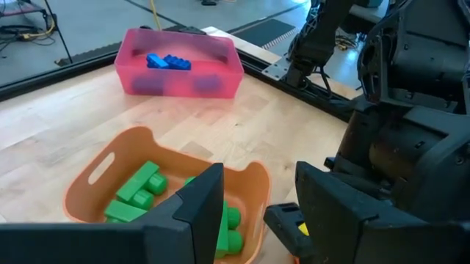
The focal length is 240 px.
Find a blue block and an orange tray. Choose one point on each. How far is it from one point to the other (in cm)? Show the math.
Blue block: pixel (178, 63), depth ≈ 55.7 cm
Orange tray: pixel (133, 149), depth ≈ 32.7 cm
Difference in the image plane ≈ 18.7 cm
Depth difference = 55.7 - 32.7 = 23.0 cm
Total distance = √(difference in the image plane² + depth difference²) = √(18.7² + 23.0²) = 29.6 cm
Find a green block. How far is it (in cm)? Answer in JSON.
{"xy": [120, 211], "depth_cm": 27.4}
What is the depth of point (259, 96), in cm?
56.4
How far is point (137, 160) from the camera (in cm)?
34.1
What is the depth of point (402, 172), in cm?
14.8
